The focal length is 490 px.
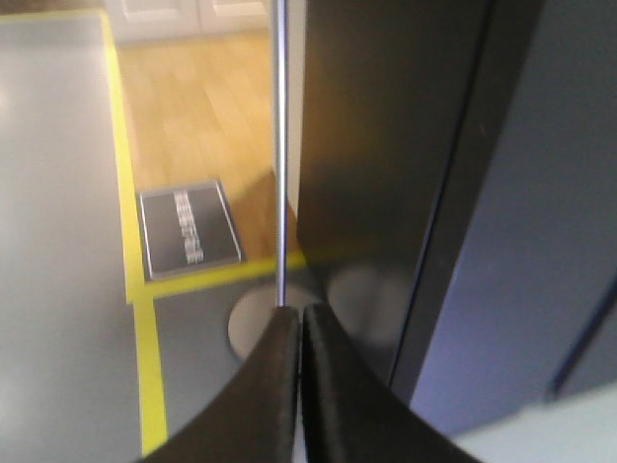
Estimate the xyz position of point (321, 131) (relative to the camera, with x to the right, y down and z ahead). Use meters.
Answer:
(0.029, -0.229, 1.107)

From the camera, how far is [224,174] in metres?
1.756

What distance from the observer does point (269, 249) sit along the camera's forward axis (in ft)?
4.972

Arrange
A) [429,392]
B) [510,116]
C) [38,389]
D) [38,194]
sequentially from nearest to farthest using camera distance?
[510,116] < [429,392] < [38,389] < [38,194]

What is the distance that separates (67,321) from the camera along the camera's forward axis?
4.332ft

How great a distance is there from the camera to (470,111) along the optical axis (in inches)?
23.12

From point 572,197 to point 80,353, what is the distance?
3.817 feet

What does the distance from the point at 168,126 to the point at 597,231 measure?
1583 millimetres

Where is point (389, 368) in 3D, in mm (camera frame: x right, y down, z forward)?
(162, 277, 994)

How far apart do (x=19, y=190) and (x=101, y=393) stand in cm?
88.3

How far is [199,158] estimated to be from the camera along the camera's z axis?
5.907 feet

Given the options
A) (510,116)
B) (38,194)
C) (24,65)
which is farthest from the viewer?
(24,65)

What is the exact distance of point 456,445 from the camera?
0.204 ft

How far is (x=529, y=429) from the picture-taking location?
1.150 meters

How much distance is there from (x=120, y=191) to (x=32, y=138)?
0.473 m

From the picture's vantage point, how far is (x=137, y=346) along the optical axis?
1.268 meters

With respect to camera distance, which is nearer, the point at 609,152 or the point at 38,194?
the point at 609,152

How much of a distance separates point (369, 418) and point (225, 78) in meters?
2.297

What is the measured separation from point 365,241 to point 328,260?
28.2 centimetres

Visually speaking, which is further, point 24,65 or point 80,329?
point 24,65

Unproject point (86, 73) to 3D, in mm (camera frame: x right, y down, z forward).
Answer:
(-999, -710, 2146)

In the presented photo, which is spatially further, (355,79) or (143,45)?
(143,45)

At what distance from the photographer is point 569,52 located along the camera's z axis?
516mm
